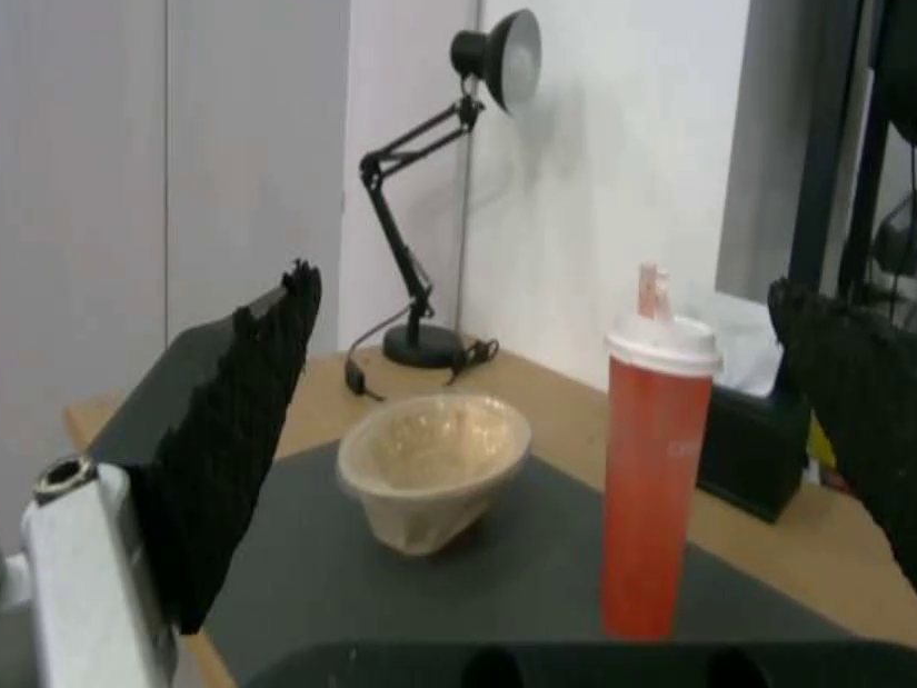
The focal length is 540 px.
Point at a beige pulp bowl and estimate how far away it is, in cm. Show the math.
Location: (427, 461)
Endpoints: (390, 403), (480, 514)
Apparent size = sqrt((480 - 390)^2 + (514 - 403)^2) = 143 px
Real size: about 13.6 cm
Depth = focal length * real size / apparent size = 540 * 13.6 / 143 = 51.4 cm
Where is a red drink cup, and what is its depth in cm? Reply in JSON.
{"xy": [664, 364], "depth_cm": 37.5}
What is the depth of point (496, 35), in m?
0.811
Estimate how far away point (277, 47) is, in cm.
119.7
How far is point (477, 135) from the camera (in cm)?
111.2
